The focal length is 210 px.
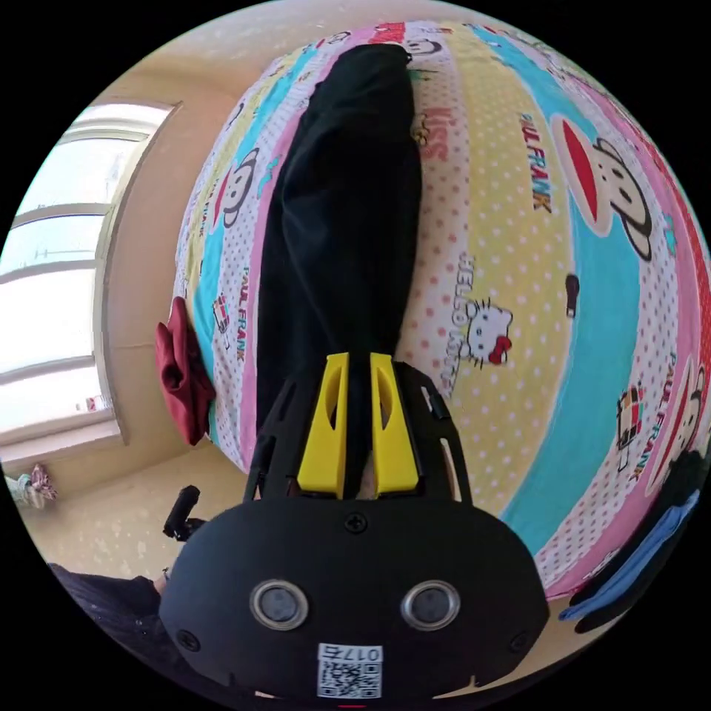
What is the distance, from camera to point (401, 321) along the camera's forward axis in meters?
0.197

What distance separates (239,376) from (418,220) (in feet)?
1.305

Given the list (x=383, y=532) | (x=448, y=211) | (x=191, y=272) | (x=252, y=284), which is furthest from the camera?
(x=191, y=272)

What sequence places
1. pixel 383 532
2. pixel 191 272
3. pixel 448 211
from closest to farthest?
pixel 383 532 < pixel 448 211 < pixel 191 272

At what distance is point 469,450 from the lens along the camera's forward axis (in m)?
0.178

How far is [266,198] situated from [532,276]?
0.414 meters

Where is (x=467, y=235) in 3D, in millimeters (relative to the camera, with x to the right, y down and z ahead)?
(105, -119, 156)

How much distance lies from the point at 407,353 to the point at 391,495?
155mm

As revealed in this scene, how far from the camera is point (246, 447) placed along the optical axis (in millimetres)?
375

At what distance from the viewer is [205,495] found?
947 mm

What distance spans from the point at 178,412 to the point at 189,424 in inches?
1.91

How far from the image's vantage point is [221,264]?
374 millimetres

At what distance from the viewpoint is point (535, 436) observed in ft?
0.479

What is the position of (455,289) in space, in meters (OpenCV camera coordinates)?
(0.091, -0.067, 0.170)

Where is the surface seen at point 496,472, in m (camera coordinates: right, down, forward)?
(0.144, 0.111, 0.166)

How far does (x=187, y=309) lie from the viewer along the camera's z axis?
0.472 m

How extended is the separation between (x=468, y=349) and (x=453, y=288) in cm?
5.7

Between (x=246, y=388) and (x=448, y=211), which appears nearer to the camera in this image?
(x=448, y=211)

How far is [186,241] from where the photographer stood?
1.532ft

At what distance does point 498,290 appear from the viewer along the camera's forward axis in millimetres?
152

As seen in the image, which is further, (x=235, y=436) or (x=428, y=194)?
(x=235, y=436)

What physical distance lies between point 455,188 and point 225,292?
43.9 cm

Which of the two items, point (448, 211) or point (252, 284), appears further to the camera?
point (252, 284)
